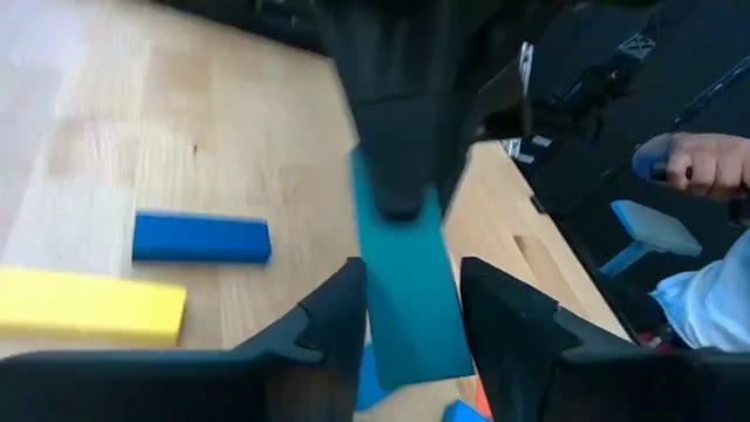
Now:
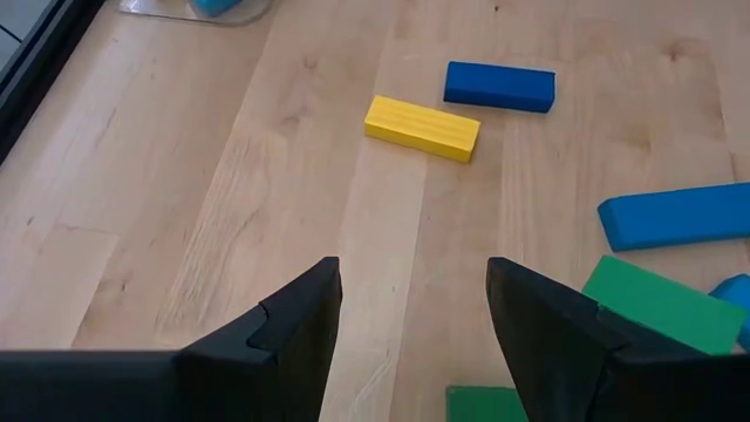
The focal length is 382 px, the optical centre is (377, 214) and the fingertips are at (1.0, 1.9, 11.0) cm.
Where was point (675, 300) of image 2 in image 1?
out of view
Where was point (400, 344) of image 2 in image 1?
out of view
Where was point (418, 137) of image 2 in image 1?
[93, 325]
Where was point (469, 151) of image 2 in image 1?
[175, 331]
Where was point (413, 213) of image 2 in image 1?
out of view
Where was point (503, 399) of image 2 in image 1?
out of view
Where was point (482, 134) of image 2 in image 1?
[191, 302]
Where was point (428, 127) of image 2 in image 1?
[107, 307]
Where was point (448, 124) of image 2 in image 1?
[138, 299]
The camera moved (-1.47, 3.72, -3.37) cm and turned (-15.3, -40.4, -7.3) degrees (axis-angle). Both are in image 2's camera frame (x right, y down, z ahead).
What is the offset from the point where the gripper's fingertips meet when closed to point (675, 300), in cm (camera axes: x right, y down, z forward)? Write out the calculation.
Match in image 1: out of view, so can't triangulate
Depth ~ 19.3 cm
Right of the camera ~ 15.3 cm
Down from the camera ~ 4.4 cm
From the fingertips = (right, down, depth) - fingertips = (15.3, 4.4, 19.3) - (1.0, 1.9, 11.0) = (14.3, 2.5, 8.3) cm
Between the fingers? no
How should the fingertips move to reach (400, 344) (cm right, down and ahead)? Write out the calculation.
Match in image 1: out of view, so can't triangulate
Depth ~ 20.7 cm
Right of the camera = (x - centre x) * depth / focal length = (400 - 377) * 20.7 / 382 = 1.2 cm
Down from the camera = (y - centre y) * depth / focal length = (344 - 214) * 20.7 / 382 = 7.0 cm
From the fingertips = (right, down, depth) - fingertips = (1.2, 7.0, 20.7) - (1.0, 1.9, 11.0) = (0.2, 5.1, 9.7) cm
Between the fingers? no
